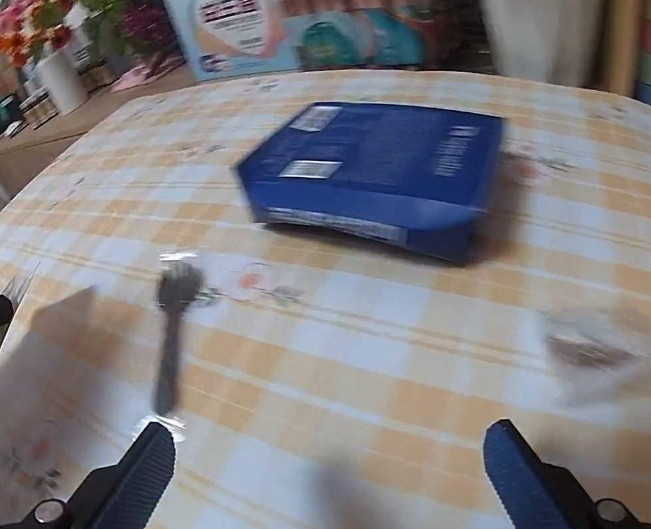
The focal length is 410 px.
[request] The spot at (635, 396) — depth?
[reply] That's 141 mm.
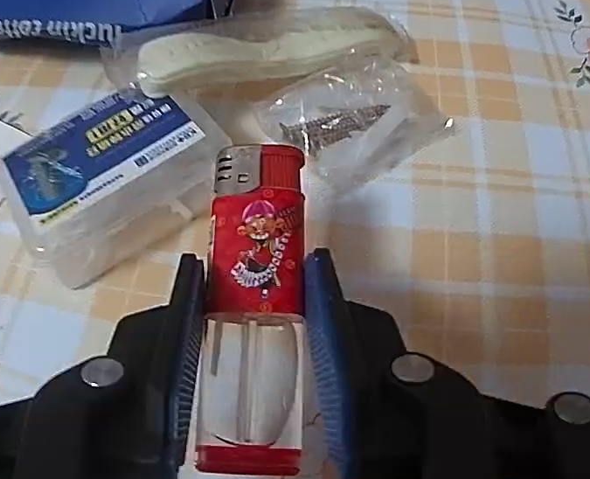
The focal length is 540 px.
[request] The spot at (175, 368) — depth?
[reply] That's 86 mm.
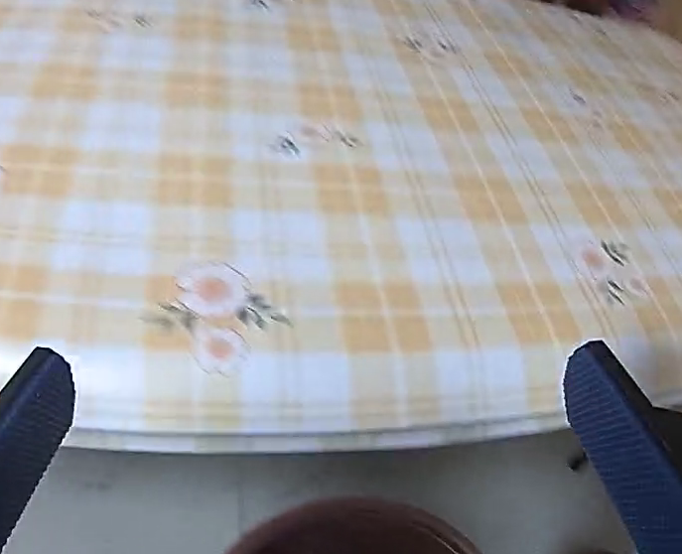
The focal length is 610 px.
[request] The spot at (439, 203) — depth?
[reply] That's 422 mm.
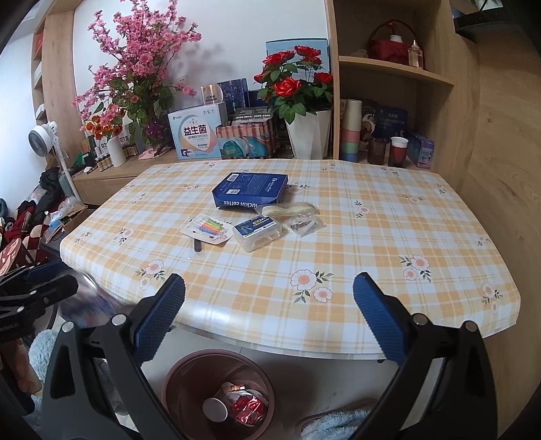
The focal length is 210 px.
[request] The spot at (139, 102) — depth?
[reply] That's 869 mm.
